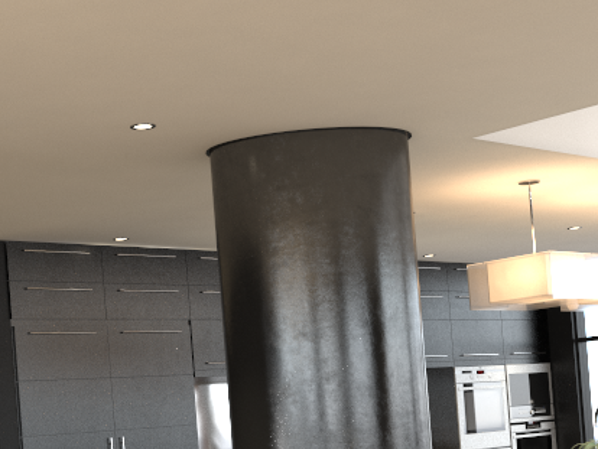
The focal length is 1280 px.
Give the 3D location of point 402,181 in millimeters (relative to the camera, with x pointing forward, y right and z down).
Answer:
(5690, 450, -183)

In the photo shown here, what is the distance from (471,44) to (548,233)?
17.3 feet

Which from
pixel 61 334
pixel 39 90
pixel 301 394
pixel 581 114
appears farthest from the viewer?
pixel 61 334

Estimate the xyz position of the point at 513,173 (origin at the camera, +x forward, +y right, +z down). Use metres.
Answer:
(7.03, 1.15, -0.26)

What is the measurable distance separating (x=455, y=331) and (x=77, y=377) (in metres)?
3.91

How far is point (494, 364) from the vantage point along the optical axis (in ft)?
36.4

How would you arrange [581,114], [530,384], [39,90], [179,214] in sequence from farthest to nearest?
[530,384], [179,214], [581,114], [39,90]

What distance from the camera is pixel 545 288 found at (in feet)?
22.5

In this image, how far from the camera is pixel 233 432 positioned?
18.3 feet

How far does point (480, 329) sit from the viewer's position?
11.0m

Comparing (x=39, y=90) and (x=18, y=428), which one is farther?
(x=18, y=428)

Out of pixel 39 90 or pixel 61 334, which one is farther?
pixel 61 334

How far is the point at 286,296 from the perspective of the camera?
17.9ft

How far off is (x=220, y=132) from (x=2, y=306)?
2.79 metres

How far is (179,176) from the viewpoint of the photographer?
633cm

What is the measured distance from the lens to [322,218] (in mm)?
5507

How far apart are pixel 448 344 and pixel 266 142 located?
214 inches

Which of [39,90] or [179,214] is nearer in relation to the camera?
[39,90]

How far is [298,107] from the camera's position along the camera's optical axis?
517cm

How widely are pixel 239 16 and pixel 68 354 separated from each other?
4384 millimetres

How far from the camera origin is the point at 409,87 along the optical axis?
5.01 metres

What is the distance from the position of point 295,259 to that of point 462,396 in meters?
5.55

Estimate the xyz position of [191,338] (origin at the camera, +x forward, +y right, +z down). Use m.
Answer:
(8.69, -0.74, 0.78)
